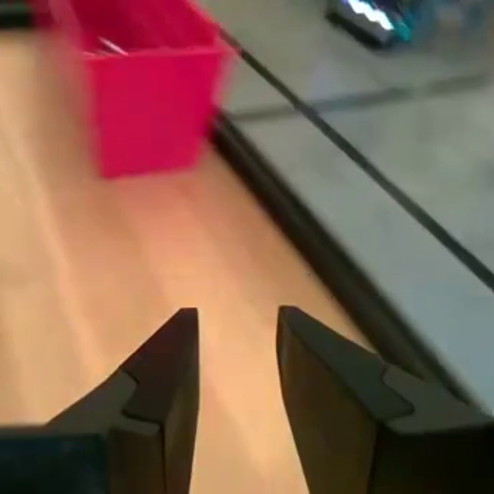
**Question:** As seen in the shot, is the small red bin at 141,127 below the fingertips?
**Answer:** No

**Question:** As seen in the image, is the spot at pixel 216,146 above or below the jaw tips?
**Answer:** Above

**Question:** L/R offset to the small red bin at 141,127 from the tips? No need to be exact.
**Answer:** Left 5 cm

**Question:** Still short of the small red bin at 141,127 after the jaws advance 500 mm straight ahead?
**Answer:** No

